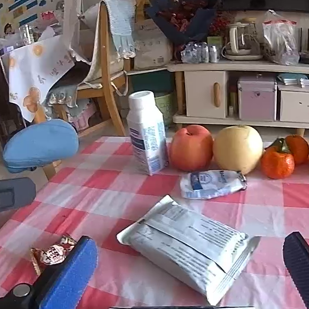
- the wrapper at (212, 183) real-world length (mm): 94
- the pouch at (193, 249)/the fruit at (259, 147) closer to camera: pouch
- the snack packet at (52, 254) z-depth (mm): 250
- viewer distance to the wrapper at (212, 183) (mm): 350
- spatial distance the fruit at (259, 147) to the wrapper at (212, 183) (mm): 92
